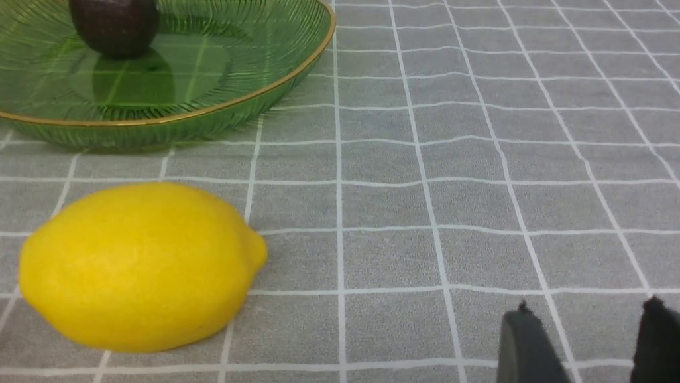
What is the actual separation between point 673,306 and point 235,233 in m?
0.20

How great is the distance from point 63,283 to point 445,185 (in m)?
0.19

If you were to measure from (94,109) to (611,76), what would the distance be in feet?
1.12

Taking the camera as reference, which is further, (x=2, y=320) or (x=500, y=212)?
(x=500, y=212)

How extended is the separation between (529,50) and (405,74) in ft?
0.33

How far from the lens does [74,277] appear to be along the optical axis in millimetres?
211

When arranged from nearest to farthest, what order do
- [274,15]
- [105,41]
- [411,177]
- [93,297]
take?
[93,297], [411,177], [105,41], [274,15]

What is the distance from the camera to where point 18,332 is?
0.25m

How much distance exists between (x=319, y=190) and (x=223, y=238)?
102 millimetres

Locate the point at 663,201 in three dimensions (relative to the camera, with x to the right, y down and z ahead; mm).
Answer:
(173, 5, 319)

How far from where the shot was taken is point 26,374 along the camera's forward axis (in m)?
0.24

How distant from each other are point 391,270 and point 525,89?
191mm

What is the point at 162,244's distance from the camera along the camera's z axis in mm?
216

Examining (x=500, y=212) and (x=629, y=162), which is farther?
(x=629, y=162)

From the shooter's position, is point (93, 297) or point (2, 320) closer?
point (93, 297)

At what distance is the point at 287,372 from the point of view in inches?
9.33

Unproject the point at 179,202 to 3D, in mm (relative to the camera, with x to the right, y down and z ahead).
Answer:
(-60, 4, 229)

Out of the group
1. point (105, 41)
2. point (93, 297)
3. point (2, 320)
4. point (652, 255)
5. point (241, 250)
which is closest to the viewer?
point (93, 297)

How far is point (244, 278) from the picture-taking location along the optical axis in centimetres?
23.1

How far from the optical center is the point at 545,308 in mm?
264

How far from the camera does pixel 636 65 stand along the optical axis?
16.92 inches

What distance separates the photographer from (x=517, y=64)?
0.43 metres

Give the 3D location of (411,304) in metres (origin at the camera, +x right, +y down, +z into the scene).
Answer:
(0.031, 0.050, 0.263)
